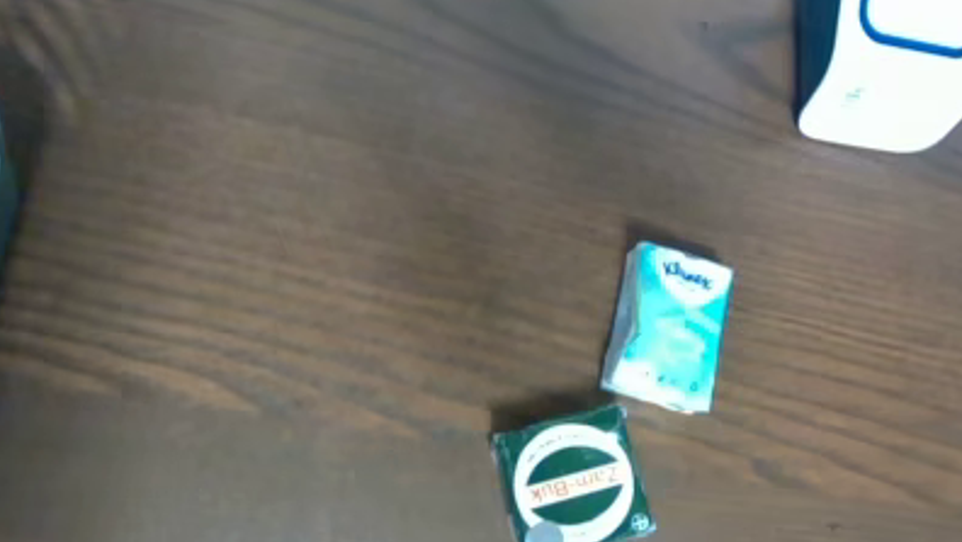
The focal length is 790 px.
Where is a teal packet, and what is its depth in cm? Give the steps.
Location: (671, 312)
Endpoints: (654, 403), (687, 253)
Size in pixels = √((687 − 654)² + (403 − 253)²) = 154 px
Real size ≈ 7.6 cm
Distance from the camera = focal length × real size / size in pixels = 790 × 7.6 / 154 = 39.0 cm
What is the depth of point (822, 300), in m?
0.438
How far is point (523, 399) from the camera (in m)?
0.390
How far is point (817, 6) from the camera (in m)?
0.438
